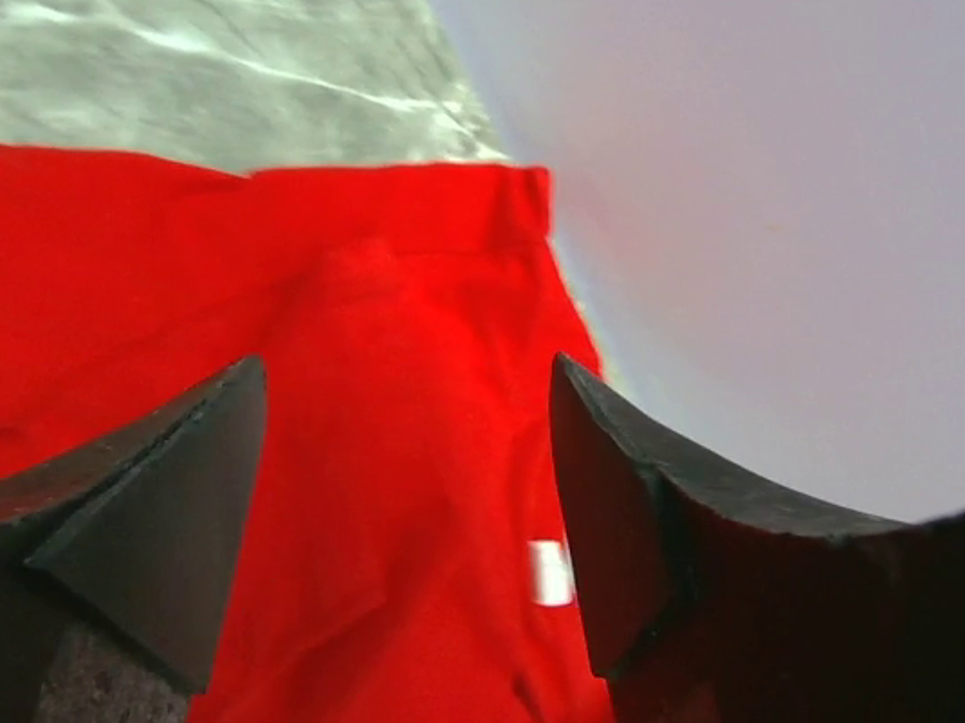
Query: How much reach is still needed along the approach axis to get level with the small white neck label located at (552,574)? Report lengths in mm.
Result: 19 millimetres
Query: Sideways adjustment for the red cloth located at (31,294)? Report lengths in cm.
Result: left: 10.4 centimetres
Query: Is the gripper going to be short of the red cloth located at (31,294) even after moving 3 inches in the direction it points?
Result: no
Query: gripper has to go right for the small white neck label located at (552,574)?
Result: yes
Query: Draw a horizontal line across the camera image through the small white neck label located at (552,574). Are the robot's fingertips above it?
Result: yes
